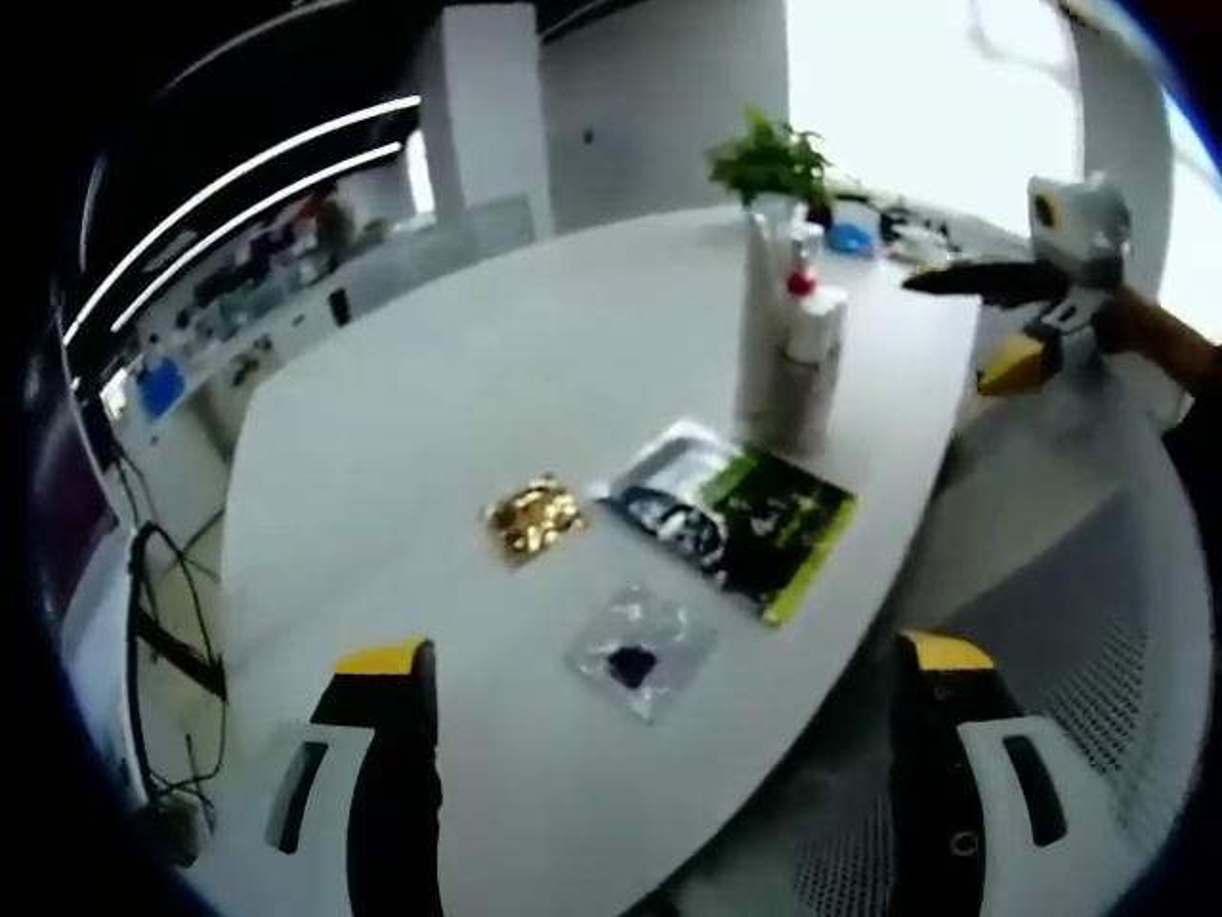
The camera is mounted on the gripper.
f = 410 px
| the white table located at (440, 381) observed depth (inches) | 17.8 |
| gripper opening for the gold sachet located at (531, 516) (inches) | 2.4 |
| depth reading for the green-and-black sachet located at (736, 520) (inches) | 10.3 |
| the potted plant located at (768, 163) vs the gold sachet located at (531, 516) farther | potted plant |
